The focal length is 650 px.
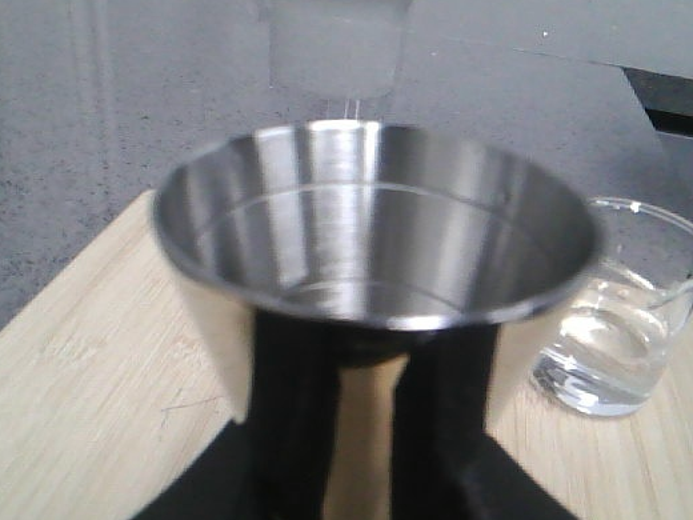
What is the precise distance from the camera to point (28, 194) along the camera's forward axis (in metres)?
0.337

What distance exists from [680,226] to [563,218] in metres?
0.172

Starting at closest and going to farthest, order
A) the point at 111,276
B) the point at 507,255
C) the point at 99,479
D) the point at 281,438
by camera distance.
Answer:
the point at 281,438
the point at 507,255
the point at 99,479
the point at 111,276

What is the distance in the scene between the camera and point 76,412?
0.204 m

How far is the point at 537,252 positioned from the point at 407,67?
551mm

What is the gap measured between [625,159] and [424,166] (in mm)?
430

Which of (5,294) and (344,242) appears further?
(5,294)

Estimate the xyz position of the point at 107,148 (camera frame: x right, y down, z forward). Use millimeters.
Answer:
(-142, -66, 390)

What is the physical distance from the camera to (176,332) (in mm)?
238

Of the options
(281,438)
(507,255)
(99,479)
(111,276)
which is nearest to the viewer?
(281,438)

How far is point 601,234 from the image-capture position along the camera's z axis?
67mm

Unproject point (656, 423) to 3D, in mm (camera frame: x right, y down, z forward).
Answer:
(106, 56, 228)

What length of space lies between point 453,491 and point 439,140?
0.047 m

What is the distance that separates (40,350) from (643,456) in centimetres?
20.0

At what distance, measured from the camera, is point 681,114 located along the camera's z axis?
2.328 ft

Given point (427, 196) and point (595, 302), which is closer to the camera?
point (427, 196)

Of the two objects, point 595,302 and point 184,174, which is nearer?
point 184,174

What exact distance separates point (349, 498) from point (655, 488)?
0.558 ft

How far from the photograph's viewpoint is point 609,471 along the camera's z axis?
208mm

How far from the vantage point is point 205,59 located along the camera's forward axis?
1.800ft

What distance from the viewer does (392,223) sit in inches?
3.94

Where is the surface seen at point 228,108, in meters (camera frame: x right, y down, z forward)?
(-0.084, -0.108, 0.466)

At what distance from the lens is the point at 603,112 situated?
0.561 m
